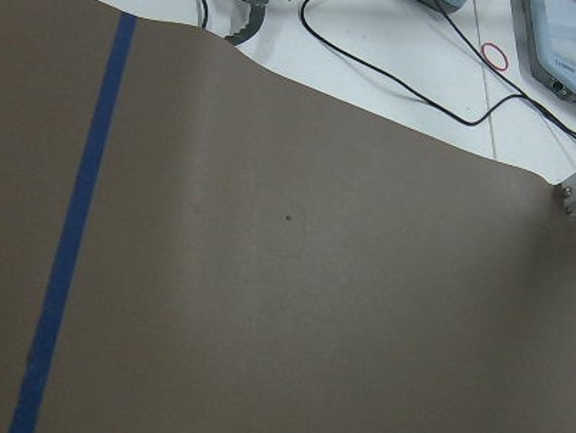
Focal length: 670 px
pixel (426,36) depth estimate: 78 centimeters.
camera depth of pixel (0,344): 31 centimeters.
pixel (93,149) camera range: 38 centimeters.
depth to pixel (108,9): 44 centimeters.
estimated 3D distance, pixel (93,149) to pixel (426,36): 51 centimeters.
